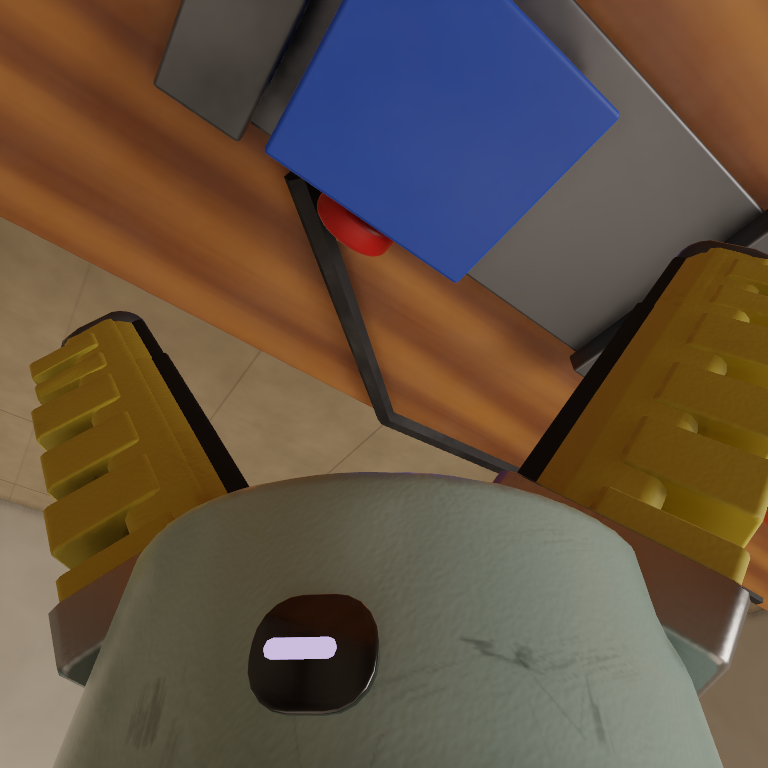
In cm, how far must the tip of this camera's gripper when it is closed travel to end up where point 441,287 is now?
20.2

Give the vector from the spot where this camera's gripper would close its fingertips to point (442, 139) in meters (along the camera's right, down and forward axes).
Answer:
(0.019, -0.080, 0.069)

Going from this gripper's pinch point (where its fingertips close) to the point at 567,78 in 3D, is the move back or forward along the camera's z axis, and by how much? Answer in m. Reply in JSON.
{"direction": "forward", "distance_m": 0.054}

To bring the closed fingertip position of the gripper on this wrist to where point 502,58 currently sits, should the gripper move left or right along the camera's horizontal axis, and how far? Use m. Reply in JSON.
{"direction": "right", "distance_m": 0.037}

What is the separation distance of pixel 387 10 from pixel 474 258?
97 millimetres

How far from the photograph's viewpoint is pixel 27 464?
1804mm

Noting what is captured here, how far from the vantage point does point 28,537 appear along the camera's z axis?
76.96 inches

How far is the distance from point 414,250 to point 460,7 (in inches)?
3.42

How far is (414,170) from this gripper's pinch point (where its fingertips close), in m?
0.106

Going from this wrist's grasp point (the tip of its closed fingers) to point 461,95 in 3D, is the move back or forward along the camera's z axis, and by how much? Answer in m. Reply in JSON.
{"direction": "forward", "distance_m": 0.059}

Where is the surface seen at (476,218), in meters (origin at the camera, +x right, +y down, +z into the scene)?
(0.039, -0.069, 0.208)

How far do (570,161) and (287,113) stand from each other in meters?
0.108

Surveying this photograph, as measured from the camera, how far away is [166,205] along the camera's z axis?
11.03 inches

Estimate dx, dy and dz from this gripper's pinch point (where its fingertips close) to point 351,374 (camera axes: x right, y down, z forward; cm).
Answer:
(-2.7, 0.5, 24.9)

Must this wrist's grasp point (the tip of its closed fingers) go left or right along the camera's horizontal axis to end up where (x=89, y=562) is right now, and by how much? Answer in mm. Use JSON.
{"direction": "left", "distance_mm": 42}

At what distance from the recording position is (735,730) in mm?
2306

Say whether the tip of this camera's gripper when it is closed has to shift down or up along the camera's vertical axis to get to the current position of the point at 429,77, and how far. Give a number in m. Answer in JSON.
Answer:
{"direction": "up", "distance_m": 0.094}

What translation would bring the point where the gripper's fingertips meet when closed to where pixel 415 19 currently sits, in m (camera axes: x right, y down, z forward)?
(0.007, -0.106, 0.044)

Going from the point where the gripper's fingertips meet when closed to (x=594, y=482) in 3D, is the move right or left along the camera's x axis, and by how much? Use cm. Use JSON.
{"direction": "right", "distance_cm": 2.3}

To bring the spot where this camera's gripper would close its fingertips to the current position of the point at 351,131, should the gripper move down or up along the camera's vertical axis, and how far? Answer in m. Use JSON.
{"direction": "up", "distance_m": 0.082}
